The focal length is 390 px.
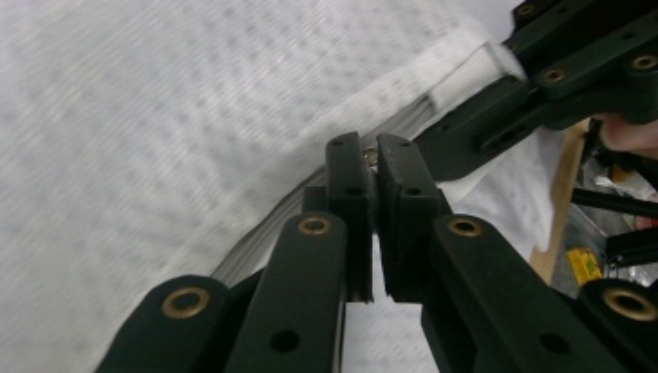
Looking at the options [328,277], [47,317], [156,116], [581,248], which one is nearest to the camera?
[328,277]

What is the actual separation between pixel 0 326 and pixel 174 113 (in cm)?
6.5

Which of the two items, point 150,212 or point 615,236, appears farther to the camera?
point 615,236

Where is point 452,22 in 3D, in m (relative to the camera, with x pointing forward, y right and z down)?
(0.118, 0.038, -0.051)

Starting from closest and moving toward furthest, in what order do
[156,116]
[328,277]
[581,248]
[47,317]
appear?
[328,277] → [47,317] → [156,116] → [581,248]

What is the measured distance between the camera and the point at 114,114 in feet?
0.36

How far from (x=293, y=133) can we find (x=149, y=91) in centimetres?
4.4

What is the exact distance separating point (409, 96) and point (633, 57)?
62mm

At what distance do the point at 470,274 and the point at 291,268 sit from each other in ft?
0.09

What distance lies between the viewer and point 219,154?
118 millimetres

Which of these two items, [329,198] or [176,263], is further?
[176,263]

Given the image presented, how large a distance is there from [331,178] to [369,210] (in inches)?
0.45

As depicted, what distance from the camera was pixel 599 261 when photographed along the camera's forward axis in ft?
4.06

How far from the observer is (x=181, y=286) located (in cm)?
6.5

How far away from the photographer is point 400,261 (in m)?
0.08

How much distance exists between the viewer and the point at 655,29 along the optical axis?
0.10 metres

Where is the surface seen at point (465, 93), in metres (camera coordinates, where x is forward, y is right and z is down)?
(0.116, 0.041, -0.028)

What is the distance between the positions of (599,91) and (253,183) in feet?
0.33

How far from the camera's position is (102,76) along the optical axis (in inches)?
4.41

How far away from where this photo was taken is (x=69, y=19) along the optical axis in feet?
0.37

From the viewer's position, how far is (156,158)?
0.11 meters

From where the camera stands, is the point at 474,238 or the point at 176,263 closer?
the point at 474,238

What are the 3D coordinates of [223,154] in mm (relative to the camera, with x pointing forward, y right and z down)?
(118, -31, -10)
